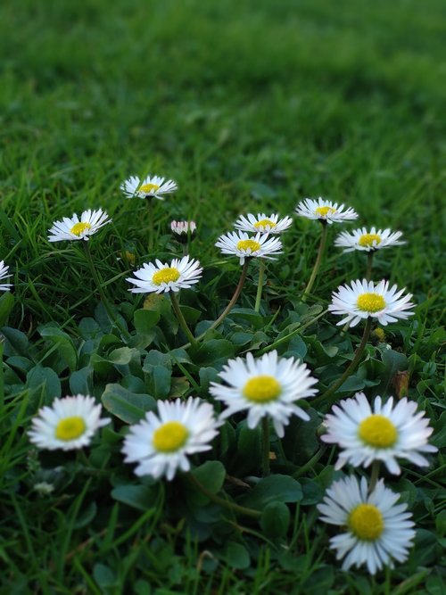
Quick one: depth of the small background daisy at (367, 239)? Roughly is fine. Use a full sentence.
The estimated depth of the small background daisy at (367, 239) from the camera is 30 cm.
Find the distance between the yellow pollen disc at (377, 432) and the small background daisy at (367, 239). Roughly is fine. Use a full sentence.
Measured in 3D, the distance from the yellow pollen disc at (377, 432) to the small background daisy at (367, 239) is 8 cm.
What's the camera depth reading for the yellow pollen disc at (377, 432)? Roughly is fine. Use a full sentence.
The distance from the camera to the yellow pollen disc at (377, 432) is 23 cm.
Work out how far the green leaf at (273, 491) is from the camera's viewpoint. Roughly is fine. Use a full sentence.
The distance from the camera to the green leaf at (273, 491) is 25 cm.
